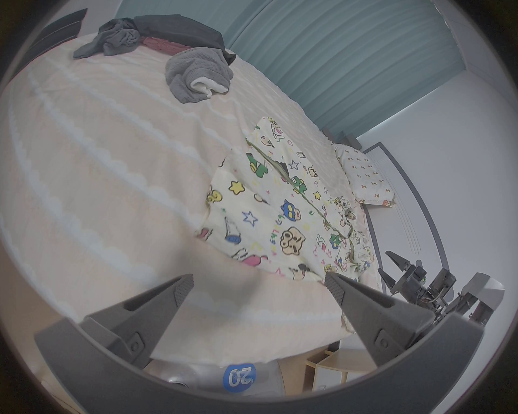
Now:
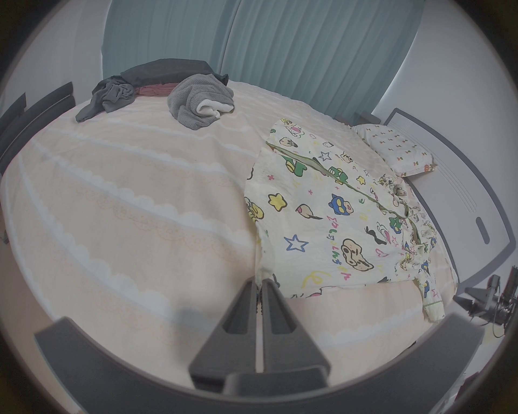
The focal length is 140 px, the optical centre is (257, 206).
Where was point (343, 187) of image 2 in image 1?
[298, 197]
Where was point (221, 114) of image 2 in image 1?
[213, 94]
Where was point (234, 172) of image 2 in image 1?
[205, 159]
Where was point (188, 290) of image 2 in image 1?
[145, 253]
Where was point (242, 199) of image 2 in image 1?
[205, 186]
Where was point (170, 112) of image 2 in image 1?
[165, 76]
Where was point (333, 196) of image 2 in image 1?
[286, 201]
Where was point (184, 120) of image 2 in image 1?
[175, 89]
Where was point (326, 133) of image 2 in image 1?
[305, 142]
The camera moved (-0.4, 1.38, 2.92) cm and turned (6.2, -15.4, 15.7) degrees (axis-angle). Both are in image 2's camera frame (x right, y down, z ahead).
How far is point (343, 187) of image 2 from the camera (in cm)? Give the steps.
Same point in image 1: (298, 197)
Lens distortion: too large to triangulate
Depth by eye ≈ 23.3 cm
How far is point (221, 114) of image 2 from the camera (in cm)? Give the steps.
Same point in image 1: (213, 94)
Lens distortion: too large to triangulate
Depth by eye ≈ 29.7 cm
